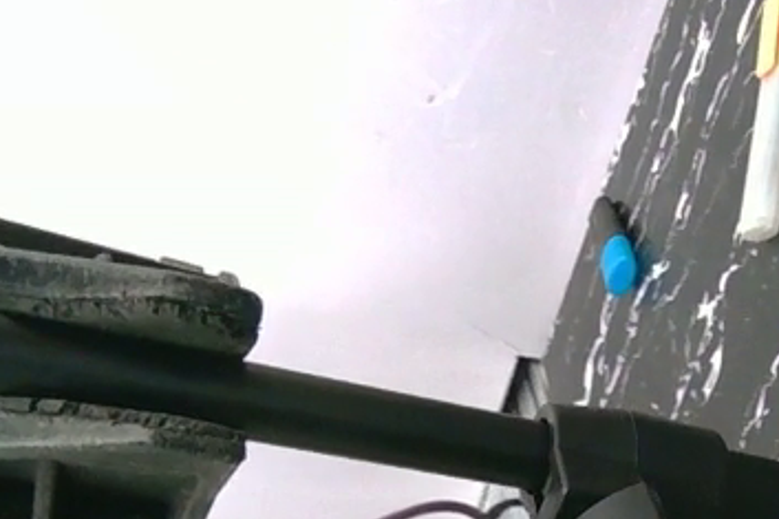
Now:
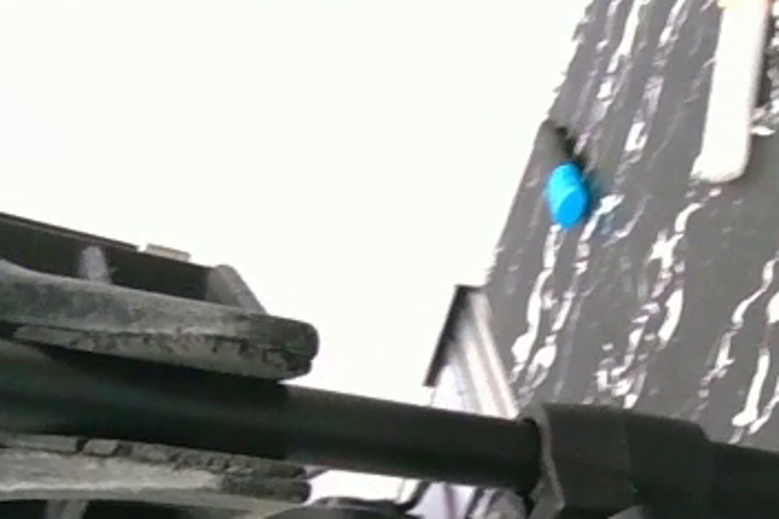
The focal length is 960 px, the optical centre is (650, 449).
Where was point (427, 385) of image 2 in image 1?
hidden
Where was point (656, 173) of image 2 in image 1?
[700, 238]
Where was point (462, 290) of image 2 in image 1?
[523, 361]
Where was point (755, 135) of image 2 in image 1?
out of view
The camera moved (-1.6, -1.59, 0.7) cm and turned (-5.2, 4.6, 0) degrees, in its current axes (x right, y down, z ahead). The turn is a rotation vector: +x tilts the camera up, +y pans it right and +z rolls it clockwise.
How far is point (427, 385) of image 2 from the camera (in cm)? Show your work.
Same point in image 1: hidden, so can't triangulate
Depth ≈ 77.3 cm
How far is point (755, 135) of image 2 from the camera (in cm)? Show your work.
Same point in image 1: out of view, so can't triangulate
Depth ≈ 40.0 cm
